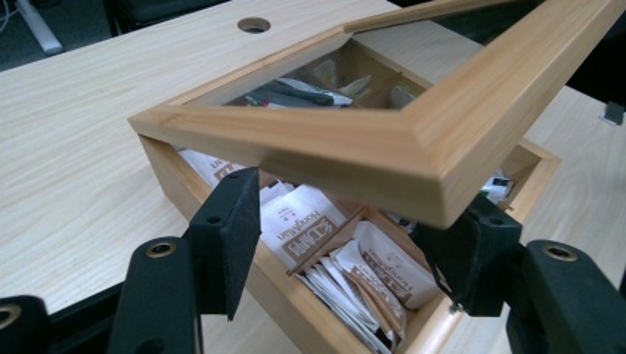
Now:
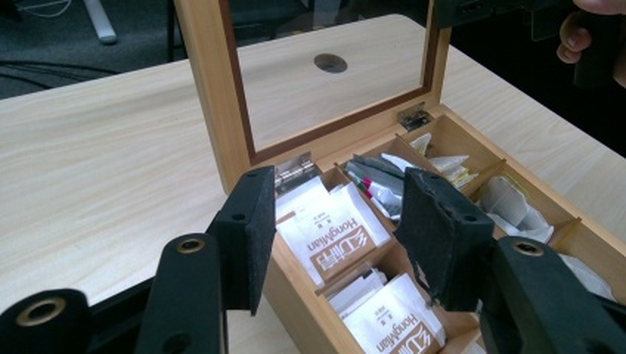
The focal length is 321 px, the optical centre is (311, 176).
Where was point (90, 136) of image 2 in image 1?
[14, 117]
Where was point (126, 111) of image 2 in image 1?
[50, 91]
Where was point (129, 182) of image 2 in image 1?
[57, 151]
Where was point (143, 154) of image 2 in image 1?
[70, 125]
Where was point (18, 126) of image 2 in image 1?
out of view
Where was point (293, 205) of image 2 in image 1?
hidden
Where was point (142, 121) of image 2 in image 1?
[67, 98]
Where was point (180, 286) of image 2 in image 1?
on the gripper
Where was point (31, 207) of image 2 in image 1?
out of view
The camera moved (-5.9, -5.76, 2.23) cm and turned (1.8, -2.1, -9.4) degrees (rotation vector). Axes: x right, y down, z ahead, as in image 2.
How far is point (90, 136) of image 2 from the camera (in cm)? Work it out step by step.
Same point in image 1: (14, 117)
Lens distortion: small
Without the rotation = (14, 117) rotated by (-1.8, 2.1, 9.4) degrees = (49, 84)
Disparity in y = 84 − 136 = -52 px
Pixels from centre = 84 − 176 = -92 px
Depth = (focal length × move down − pixels from centre × move ahead) / disparity = (321 × (-5.76) − (-92) × 2.23) / (-52) = (-1848.96 − (-205.16)) / (-52) = -1643.8 / (-52) = 31.6 cm
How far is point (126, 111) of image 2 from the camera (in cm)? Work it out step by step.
Same point in image 1: (50, 91)
Lens distortion: small
Without the rotation = (50, 91) rotated by (-1.8, 2.1, 9.4) degrees = (87, 65)
Disparity in y = 65 − 111 = -46 px
Pixels from centre = 65 − 176 = -111 px
Depth = (focal length × move down − pixels from centre × move ahead) / disparity = (321 × (-5.76) − (-111) × 2.23) / (-46) = (-1848.96 − (-247.53)) / (-46) = -1601.43 / (-46) = 34.8 cm
